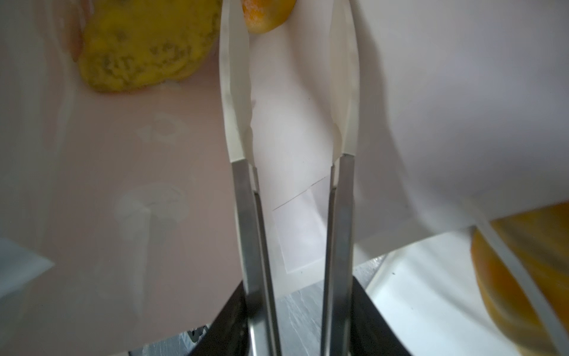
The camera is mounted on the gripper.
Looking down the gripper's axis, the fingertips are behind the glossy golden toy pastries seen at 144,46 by 10.1 cm.
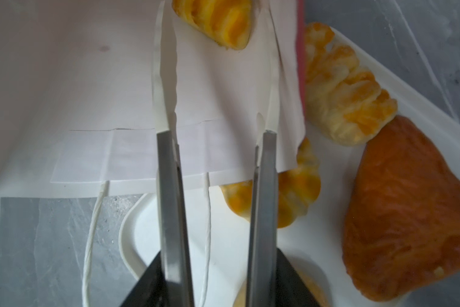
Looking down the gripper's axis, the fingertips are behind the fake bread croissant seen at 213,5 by 14.3 cm.
